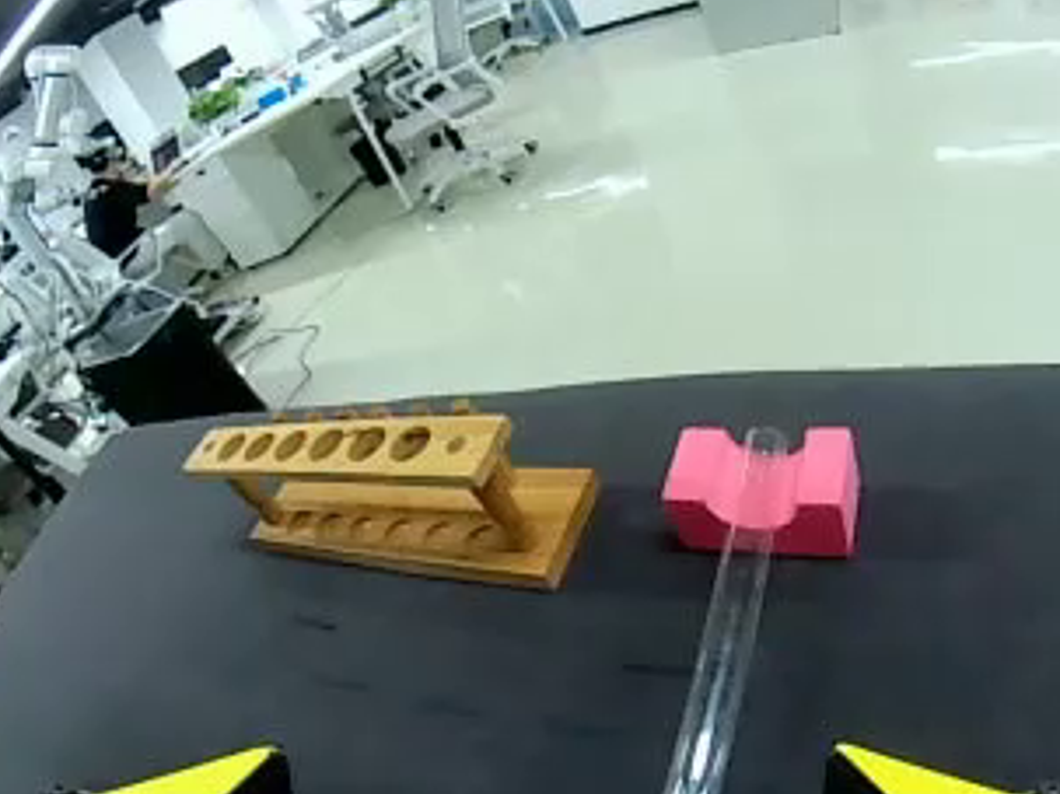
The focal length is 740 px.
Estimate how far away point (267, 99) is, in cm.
350.6
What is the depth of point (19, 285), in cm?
272.7
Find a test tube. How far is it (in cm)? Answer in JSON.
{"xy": [736, 603], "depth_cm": 31.3}
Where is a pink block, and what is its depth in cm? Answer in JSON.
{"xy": [806, 505], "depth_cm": 29.1}
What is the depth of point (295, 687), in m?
0.376
